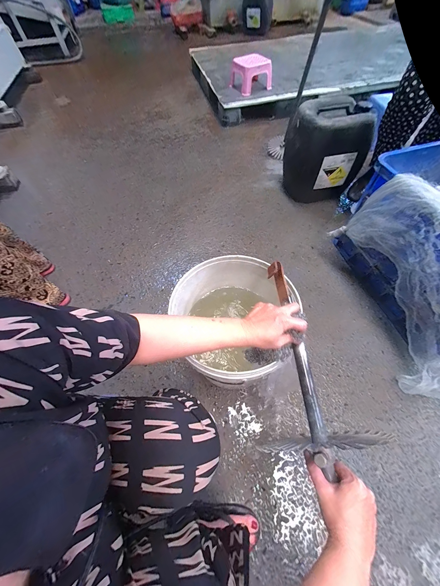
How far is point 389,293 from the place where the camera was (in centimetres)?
86.0

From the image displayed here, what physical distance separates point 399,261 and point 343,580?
2.608 ft

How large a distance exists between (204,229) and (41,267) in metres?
0.752

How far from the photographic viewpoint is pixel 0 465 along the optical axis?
0.447ft

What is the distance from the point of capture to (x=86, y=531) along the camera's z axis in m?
0.210

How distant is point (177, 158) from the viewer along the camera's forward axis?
60.76 inches

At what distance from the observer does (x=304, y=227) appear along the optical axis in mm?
1135

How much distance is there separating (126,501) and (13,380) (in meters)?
0.260

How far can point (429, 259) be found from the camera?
2.022 ft

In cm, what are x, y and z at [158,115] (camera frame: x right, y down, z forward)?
(-49.8, -144.7, 184.0)

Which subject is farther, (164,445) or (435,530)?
(435,530)

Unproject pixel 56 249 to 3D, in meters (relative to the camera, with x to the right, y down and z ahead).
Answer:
(-0.835, -0.221, 1.150)

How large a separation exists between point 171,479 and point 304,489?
56.0 centimetres

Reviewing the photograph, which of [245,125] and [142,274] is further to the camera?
[245,125]

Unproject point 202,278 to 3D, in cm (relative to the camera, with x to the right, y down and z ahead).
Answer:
(-4.8, -4.0, 62.1)

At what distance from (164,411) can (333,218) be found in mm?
1217

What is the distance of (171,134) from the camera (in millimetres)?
1672

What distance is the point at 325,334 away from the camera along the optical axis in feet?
2.733

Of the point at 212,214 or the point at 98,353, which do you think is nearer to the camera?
the point at 98,353

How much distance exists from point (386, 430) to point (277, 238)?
0.829 metres

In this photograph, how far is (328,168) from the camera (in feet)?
3.472

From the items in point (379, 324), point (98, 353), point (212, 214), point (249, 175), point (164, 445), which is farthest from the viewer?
point (249, 175)

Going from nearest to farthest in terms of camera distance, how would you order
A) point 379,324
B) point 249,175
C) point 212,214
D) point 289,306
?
point 289,306 → point 379,324 → point 212,214 → point 249,175
